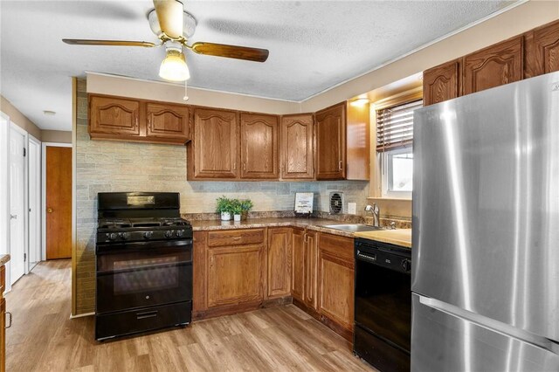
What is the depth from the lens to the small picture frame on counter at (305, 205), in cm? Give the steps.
Opposite edges: (304, 192), (304, 215)
Physical size parallel to the image plane ≈ 29.8 cm
Size in pixels = 215 - 192 = 23 px
Focal length ≈ 320 px
Distance = focal length * physical size / size in pixels = 320 * 29.8 / 23 = 414.6 cm
